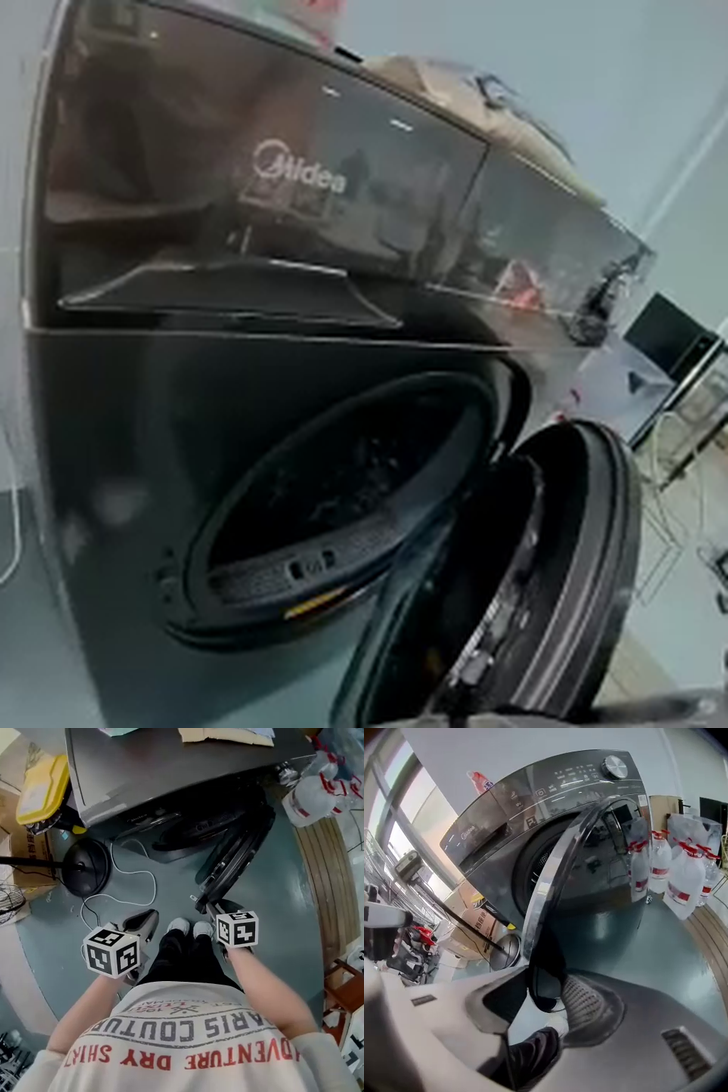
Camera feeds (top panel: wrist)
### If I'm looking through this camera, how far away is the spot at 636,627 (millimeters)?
Depth: 1436 mm.

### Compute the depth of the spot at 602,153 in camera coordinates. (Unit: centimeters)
About 146.1 cm.

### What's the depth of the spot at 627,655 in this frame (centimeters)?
Estimated at 120.1 cm.

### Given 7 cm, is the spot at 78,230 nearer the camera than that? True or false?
False.

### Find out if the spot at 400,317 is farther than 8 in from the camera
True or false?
True.

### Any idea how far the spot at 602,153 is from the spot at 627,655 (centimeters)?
My estimate is 174.0 cm.

